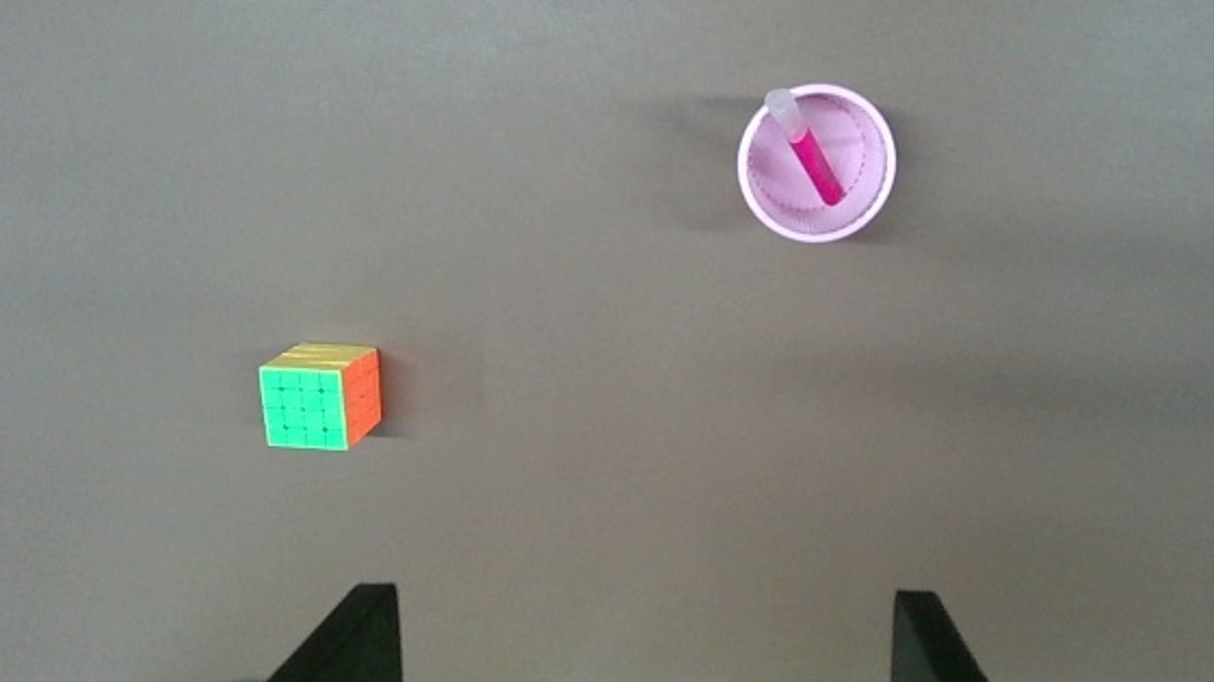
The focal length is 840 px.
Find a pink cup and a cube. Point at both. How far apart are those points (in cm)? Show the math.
Pink cup: at (829, 117), depth: about 55.6 cm
Cube: at (319, 390), depth: about 57.3 cm
Offset in the image plane: about 39.2 cm
Depth offset = 57.3 - 55.6 = 1.7 cm
Total distance = sqrt(offset in the image plane^2 + depth offset^2) = sqrt(39.2^2 + 1.7^2) = 39.2 cm
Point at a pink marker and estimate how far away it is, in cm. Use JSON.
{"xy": [782, 102], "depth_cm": 46.2}
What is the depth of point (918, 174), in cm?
57.0
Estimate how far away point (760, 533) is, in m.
0.646
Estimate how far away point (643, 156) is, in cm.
57.8
